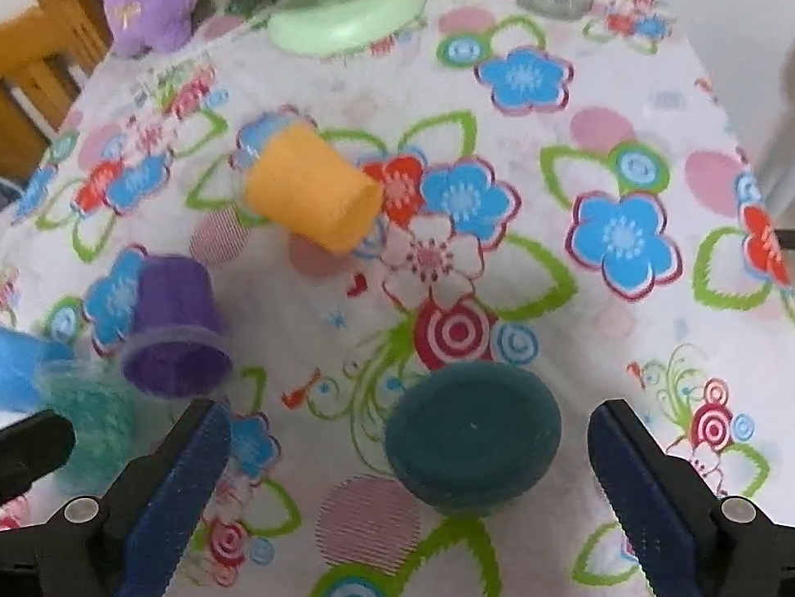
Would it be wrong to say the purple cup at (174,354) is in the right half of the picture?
Yes.
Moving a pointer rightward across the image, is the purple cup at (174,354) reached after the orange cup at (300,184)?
No.
